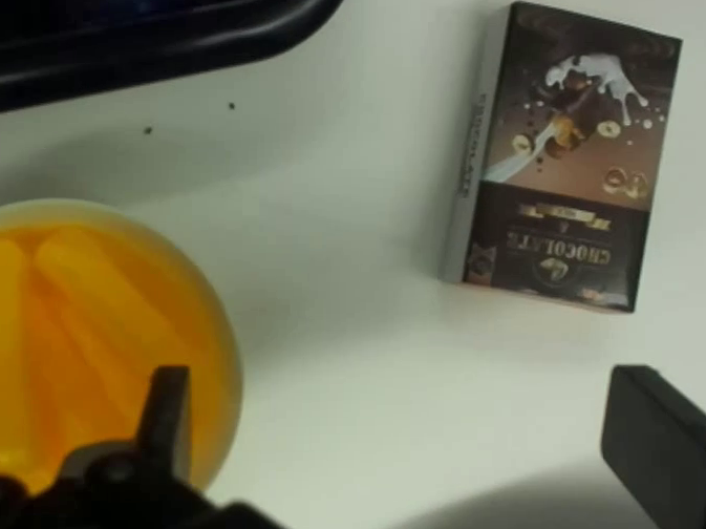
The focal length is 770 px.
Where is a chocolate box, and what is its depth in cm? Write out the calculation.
Pixel: (568, 161)
Opposite edges: (536, 295), (588, 16)
Size in pixels = sqrt((588 - 536)^2 + (295 - 16)^2) = 284 px
Physical size: about 7.6 cm
Distance from the camera = focal length * physical size / size in pixels = 770 * 7.6 / 284 = 20.6 cm
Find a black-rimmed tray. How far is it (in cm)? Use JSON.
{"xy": [159, 48], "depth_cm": 17.8}
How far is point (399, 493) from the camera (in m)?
0.23
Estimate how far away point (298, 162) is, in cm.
21.7
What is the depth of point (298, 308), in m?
0.22
